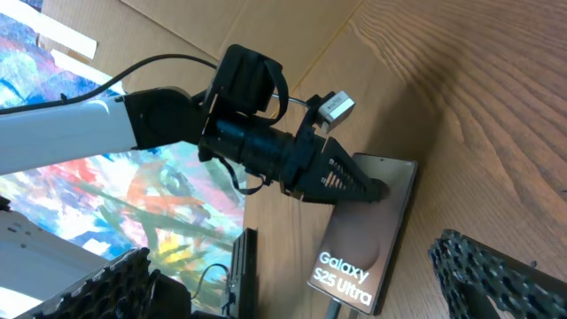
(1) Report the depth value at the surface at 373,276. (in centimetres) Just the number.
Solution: 27.8
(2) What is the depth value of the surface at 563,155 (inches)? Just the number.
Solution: 7.9
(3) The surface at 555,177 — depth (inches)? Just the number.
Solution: 7.8
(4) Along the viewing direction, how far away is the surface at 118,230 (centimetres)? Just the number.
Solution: 116.6
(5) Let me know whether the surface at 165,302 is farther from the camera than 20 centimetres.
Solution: yes
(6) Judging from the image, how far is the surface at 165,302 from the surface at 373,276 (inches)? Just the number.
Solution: 10.6
